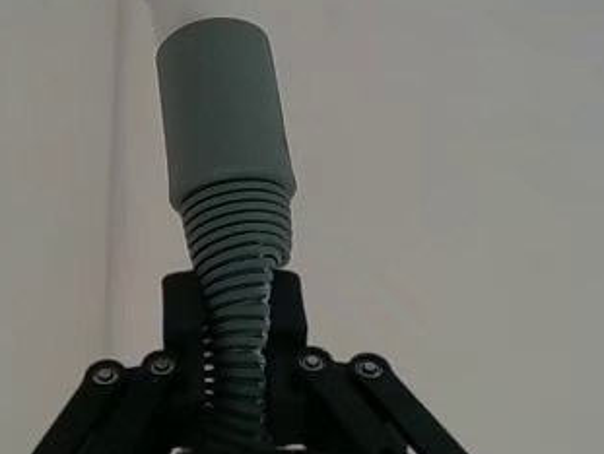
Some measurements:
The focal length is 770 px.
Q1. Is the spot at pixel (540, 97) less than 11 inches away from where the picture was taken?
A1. nope

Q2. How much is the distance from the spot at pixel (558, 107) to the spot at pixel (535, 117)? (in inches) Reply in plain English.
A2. Roughly 0.5 inches.

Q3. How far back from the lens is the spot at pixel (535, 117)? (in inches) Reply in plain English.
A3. The spot at pixel (535, 117) sits about 17.6 inches away.

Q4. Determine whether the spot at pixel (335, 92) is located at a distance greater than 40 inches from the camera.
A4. nope

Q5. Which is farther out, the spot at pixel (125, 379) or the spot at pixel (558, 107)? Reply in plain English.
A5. It would be the spot at pixel (558, 107).

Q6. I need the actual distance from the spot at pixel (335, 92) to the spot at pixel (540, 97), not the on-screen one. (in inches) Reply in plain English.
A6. The distance is about 4.6 inches.

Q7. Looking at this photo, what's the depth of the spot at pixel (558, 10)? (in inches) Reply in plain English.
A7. Depth: 17.9 inches.

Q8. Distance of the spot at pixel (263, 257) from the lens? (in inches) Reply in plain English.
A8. The depth is 6.4 inches.

